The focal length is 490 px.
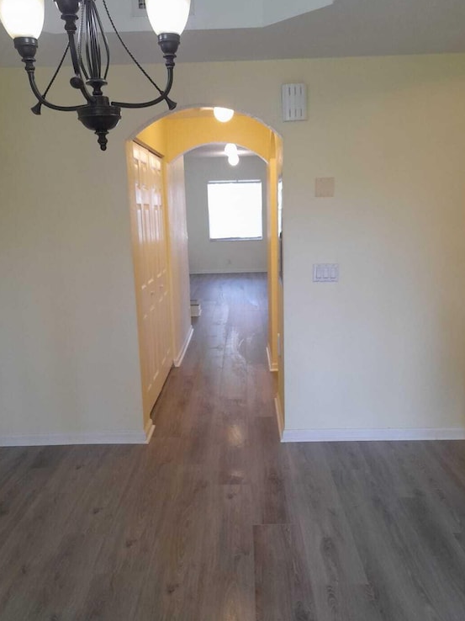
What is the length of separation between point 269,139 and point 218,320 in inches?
116

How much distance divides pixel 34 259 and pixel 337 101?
81.8 inches

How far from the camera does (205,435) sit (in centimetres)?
338

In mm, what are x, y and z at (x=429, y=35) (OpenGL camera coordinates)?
(988, 1378, -2437)

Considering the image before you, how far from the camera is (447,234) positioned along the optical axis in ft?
9.67

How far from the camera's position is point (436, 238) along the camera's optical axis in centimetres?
295

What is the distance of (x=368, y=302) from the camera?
305 cm

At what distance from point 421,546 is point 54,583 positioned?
163cm

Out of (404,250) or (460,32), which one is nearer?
(460,32)

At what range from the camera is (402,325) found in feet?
10.1

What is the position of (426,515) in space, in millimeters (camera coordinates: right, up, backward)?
(974, -1027, -2420)

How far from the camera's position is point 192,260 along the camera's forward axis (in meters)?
11.1

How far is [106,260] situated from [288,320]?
1.21m

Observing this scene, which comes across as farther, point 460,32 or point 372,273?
point 372,273

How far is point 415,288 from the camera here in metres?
3.02

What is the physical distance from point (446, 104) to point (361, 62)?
1.81 feet

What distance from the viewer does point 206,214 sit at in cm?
1095

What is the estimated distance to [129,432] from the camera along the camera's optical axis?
3.27 metres

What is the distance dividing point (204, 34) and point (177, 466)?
238 cm

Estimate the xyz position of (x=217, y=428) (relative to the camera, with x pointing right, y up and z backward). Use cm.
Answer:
(-11, -85, -348)

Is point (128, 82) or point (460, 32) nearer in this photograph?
point (460, 32)
